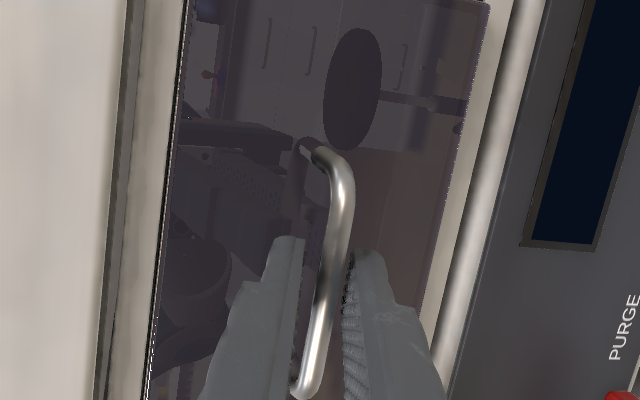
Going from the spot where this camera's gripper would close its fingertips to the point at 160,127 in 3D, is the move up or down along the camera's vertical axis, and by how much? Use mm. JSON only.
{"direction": "up", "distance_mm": 51}

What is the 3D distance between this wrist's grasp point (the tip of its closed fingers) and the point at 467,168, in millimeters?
75

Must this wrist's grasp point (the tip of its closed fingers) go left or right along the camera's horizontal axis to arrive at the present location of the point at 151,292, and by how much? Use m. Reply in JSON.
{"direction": "left", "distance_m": 0.063}

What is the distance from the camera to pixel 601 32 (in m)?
0.228

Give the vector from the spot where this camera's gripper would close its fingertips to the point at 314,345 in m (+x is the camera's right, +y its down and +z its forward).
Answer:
(-0.003, 0.021, -0.017)

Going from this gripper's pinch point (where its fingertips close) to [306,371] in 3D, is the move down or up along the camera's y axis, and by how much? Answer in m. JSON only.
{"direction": "down", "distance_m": 0.030}

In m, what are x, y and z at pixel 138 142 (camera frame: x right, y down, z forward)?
(-0.062, -0.020, 0.197)

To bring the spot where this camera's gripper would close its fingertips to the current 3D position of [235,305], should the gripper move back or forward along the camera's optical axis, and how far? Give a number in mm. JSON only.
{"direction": "back", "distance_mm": 64}

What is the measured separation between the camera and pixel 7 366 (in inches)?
7.65

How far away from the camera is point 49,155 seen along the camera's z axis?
0.588 feet

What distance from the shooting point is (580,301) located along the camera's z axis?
26.6 centimetres

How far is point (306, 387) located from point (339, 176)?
0.236ft

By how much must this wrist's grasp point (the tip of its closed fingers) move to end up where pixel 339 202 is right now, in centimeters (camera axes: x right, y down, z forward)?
(0.5, -2.6, -2.8)

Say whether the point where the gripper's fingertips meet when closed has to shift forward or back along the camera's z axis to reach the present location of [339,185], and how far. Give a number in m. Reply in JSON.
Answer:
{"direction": "back", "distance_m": 0.027}

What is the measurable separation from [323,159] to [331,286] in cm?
4.2

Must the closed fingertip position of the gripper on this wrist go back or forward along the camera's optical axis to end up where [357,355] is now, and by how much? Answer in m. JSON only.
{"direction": "back", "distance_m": 0.067}

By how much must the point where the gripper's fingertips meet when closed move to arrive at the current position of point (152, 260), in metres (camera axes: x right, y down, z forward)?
(-0.062, -0.004, 0.003)

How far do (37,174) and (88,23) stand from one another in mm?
49

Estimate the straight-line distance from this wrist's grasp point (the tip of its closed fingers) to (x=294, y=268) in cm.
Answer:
3.4

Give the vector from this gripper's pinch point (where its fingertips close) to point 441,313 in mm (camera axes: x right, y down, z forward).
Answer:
(52, 24, 49)
